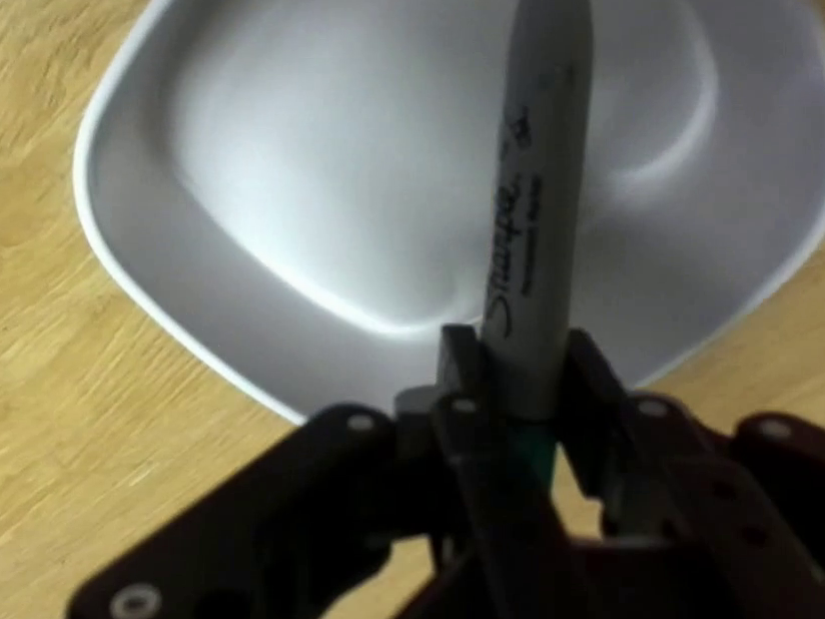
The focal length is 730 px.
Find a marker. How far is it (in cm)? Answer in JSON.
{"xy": [543, 206], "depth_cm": 14.2}
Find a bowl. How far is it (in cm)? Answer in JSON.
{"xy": [322, 145], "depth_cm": 24.5}
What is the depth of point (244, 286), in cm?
25.2
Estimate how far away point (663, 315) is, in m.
0.231
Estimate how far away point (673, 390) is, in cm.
32.6
